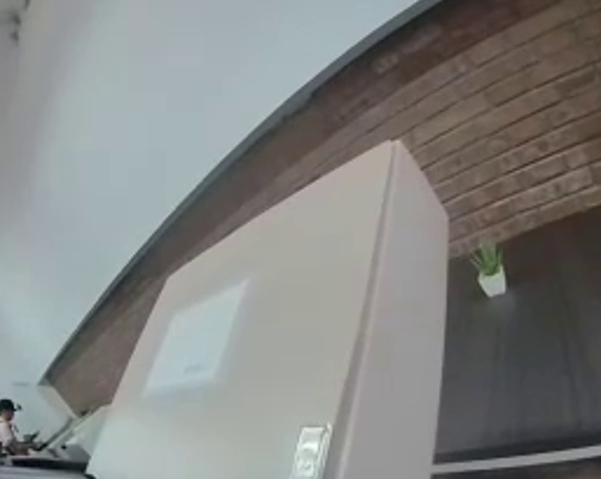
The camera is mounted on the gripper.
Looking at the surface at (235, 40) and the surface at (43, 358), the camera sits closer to the surface at (235, 40).
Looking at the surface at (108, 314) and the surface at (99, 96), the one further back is the surface at (108, 314).
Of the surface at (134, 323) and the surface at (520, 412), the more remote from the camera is the surface at (134, 323).
